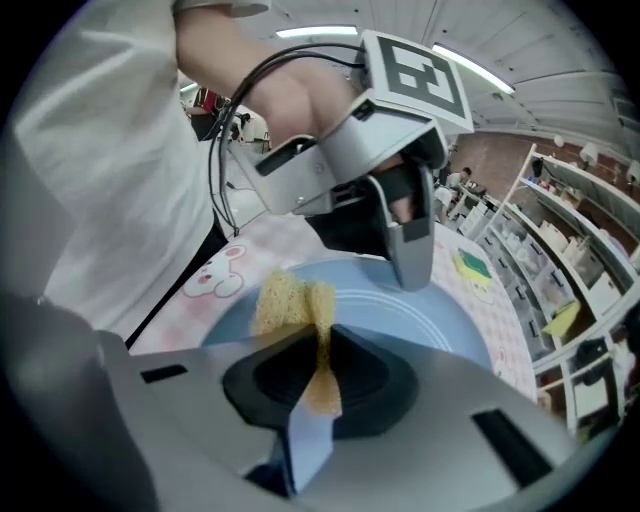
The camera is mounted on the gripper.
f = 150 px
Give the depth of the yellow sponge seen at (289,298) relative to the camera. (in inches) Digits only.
3.7
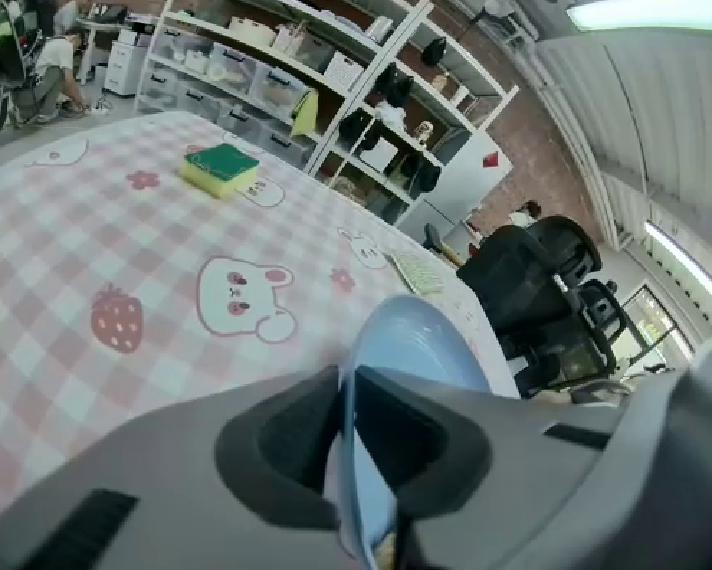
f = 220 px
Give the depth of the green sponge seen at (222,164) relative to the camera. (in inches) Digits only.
7.7
